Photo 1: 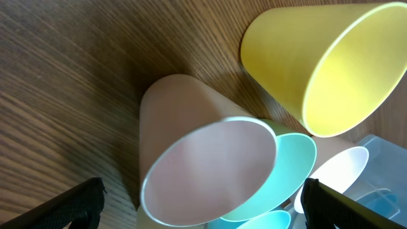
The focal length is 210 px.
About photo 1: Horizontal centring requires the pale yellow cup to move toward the left.
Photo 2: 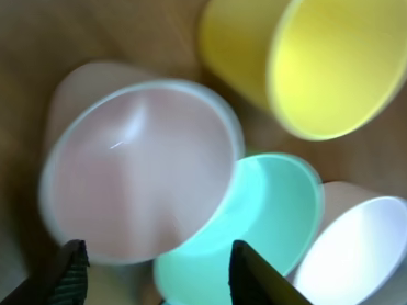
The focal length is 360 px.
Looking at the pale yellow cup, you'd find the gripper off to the left in this shot.
